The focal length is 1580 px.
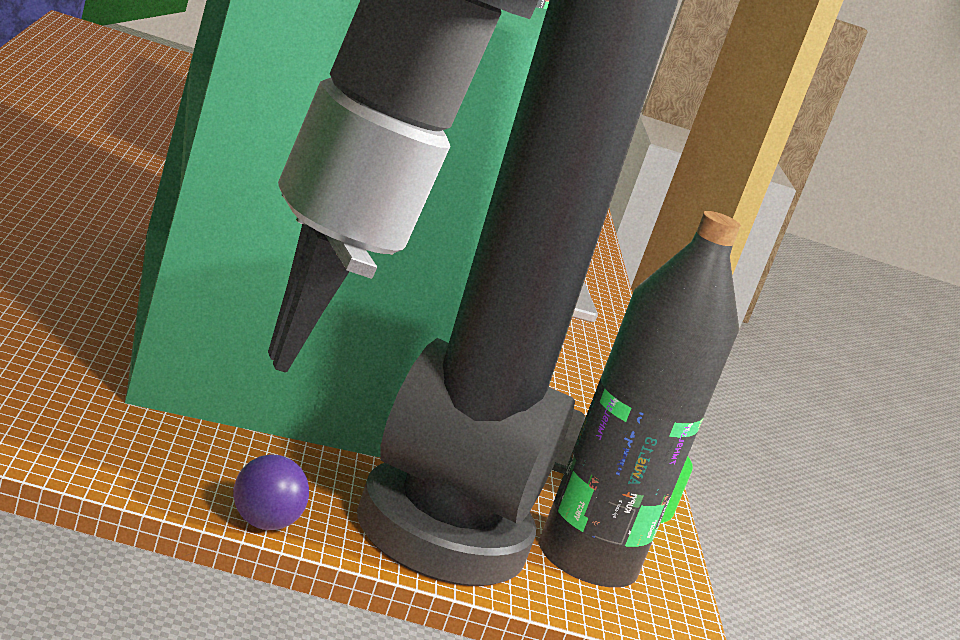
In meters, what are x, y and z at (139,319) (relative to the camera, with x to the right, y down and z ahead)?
(-0.310, 0.000, 1.436)

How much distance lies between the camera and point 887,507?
3873 millimetres

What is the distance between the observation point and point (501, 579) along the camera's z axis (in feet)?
4.02

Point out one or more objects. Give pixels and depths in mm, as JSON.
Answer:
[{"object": "bottle", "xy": [646, 412], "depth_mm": 1225}]

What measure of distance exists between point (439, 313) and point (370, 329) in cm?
5.9

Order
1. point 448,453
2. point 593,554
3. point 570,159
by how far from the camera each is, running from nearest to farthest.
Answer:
point 570,159 → point 448,453 → point 593,554

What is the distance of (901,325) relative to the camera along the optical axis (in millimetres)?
5389

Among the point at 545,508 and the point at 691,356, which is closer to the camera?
the point at 691,356

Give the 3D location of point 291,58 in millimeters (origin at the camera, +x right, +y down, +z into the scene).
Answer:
(-145, -201, 1214)

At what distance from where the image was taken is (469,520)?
1.22m

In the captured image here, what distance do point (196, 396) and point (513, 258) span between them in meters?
0.34

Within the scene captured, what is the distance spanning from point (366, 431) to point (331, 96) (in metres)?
0.72

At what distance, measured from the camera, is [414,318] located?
131.7cm

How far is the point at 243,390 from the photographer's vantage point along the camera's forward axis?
1321 millimetres

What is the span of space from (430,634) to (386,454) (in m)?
1.55

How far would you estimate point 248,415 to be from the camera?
1.33 meters

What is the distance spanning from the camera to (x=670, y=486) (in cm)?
126.5

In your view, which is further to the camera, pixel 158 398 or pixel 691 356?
pixel 158 398
